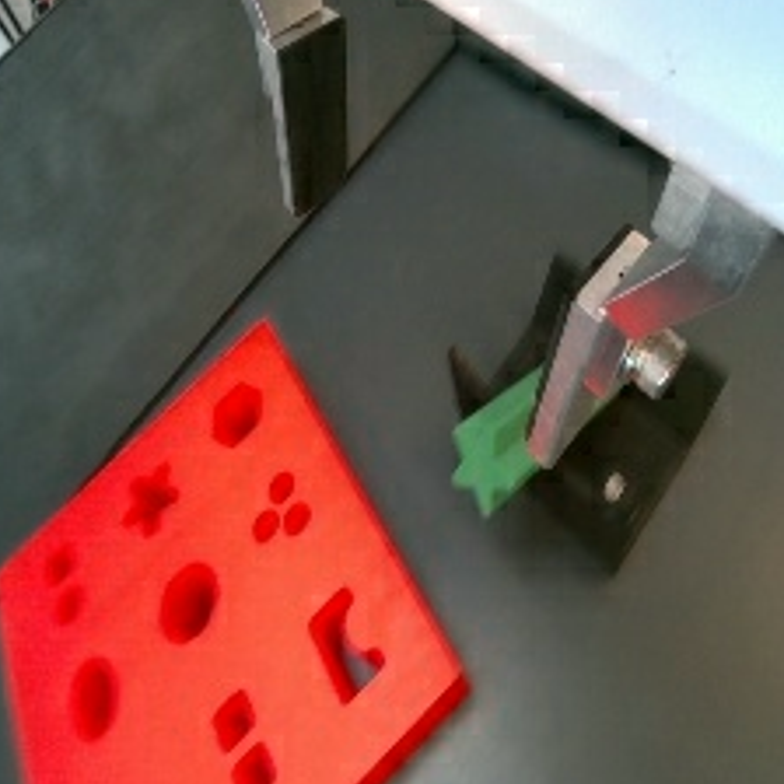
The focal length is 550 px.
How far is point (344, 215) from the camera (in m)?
0.482
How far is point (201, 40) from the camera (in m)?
0.440
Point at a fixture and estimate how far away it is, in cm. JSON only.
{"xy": [638, 484], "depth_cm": 33.2}
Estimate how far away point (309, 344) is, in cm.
44.1
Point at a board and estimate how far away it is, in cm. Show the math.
Location: (208, 635)
Endpoints: (18, 737), (383, 531)
Size in the image = sqrt((383 - 18)**2 + (737 - 531)**2) = 419 px
Real size ~ 23.9 cm
Distance = focal length * real size / size in the image = 550 * 23.9 / 419 = 31.4 cm
